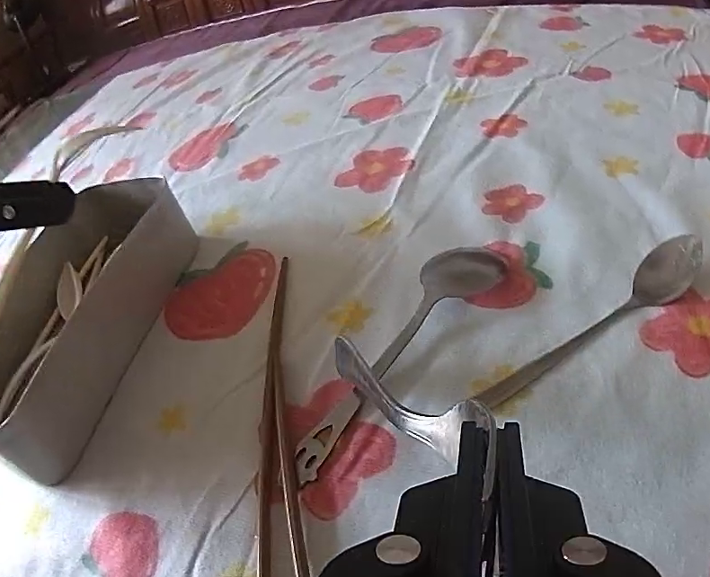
- point column 593, row 289 camera distance: 254 mm.
- straight-line distance point column 120, row 115 to point column 384, row 433: 648 mm.
- line length point column 593, row 289 to point column 93, row 444: 287 mm.
- point column 93, row 444 depth: 287 mm.
